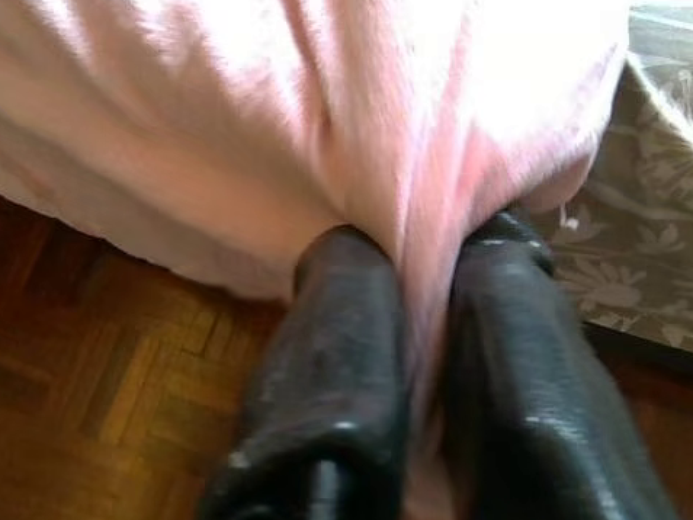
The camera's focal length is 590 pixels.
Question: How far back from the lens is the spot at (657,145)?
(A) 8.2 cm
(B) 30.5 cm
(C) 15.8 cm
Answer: B

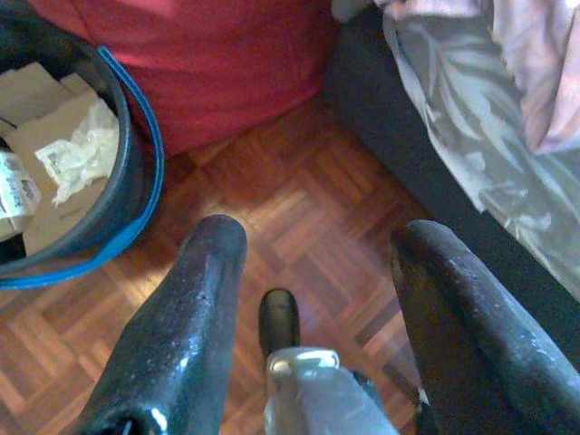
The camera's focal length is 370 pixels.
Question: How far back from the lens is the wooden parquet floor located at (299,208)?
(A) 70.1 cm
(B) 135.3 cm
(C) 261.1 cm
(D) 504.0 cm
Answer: A

